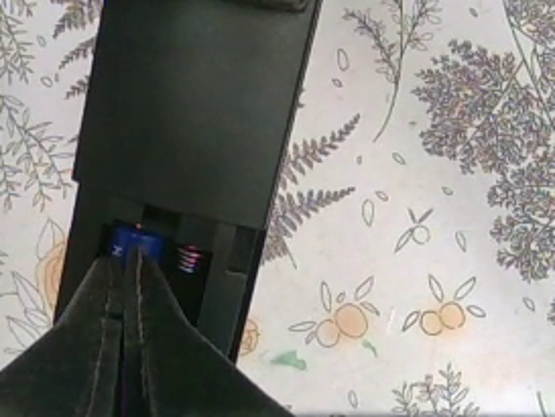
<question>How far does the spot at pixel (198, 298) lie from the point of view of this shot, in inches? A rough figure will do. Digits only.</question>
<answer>6</answer>
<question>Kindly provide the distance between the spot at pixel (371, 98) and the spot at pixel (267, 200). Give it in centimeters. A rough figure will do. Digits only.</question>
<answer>18</answer>
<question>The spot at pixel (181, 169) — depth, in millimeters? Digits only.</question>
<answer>142</answer>
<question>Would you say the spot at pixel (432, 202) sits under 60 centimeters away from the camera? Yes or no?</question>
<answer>yes</answer>
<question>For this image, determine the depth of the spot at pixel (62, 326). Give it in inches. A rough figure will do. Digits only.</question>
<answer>4</answer>
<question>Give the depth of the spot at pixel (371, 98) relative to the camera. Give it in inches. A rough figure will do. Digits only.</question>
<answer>12</answer>
